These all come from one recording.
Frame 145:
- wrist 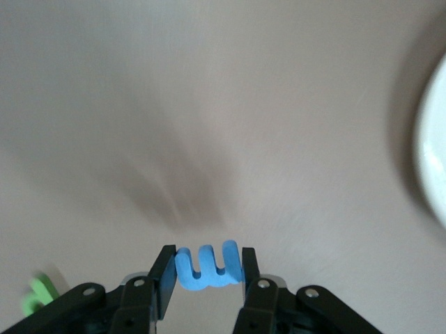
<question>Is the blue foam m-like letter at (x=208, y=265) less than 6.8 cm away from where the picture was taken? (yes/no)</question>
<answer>No</answer>
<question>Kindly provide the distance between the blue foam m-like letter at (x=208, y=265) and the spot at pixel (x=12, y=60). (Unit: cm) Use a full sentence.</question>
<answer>The segment joining the blue foam m-like letter at (x=208, y=265) and the spot at pixel (x=12, y=60) has a length of 18.2 cm.</answer>
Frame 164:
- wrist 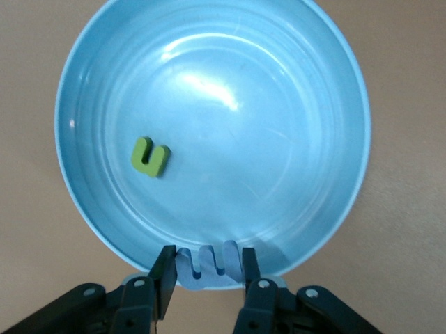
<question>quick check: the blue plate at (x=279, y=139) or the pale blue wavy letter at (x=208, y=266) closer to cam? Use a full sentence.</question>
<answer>Of the blue plate at (x=279, y=139) and the pale blue wavy letter at (x=208, y=266), the lower depth value goes to the pale blue wavy letter.</answer>
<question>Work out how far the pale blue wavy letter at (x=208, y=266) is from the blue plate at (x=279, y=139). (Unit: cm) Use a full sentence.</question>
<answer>The real-world distance between the pale blue wavy letter at (x=208, y=266) and the blue plate at (x=279, y=139) is approximately 9.2 cm.</answer>
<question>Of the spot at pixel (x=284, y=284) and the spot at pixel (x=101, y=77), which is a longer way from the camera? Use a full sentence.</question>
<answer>In this photo, of the spot at pixel (x=284, y=284) and the spot at pixel (x=101, y=77), the more distant one is the spot at pixel (x=101, y=77).</answer>
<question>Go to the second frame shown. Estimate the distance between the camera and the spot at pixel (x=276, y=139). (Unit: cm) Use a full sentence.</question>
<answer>The spot at pixel (x=276, y=139) is at a depth of 18.0 cm.</answer>
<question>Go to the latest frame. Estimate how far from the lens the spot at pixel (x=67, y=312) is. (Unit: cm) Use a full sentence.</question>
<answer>Along the camera's viewing axis, the spot at pixel (x=67, y=312) is 9.6 cm out.</answer>
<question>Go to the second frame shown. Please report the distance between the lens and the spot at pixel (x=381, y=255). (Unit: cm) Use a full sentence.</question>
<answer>From the lens, the spot at pixel (x=381, y=255) is about 18.6 cm away.</answer>
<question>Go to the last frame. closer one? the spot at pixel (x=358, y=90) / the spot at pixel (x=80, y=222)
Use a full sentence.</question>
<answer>Of the two, the spot at pixel (x=358, y=90) and the spot at pixel (x=80, y=222), the one nearest the camera is the spot at pixel (x=358, y=90).</answer>
